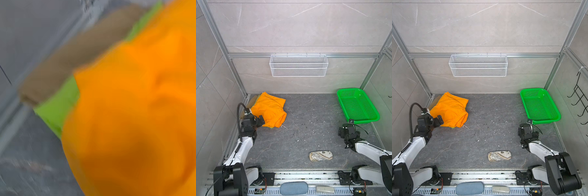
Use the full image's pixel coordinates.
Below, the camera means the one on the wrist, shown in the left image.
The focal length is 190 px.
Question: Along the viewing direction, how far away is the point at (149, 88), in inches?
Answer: 7.2 inches

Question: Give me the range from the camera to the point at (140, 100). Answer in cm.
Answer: 18.0 centimeters

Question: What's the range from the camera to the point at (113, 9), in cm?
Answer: 42.7 centimeters

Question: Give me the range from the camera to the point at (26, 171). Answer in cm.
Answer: 24.3 centimeters

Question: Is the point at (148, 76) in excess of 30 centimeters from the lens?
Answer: no

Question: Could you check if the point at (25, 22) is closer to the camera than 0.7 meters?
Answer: yes

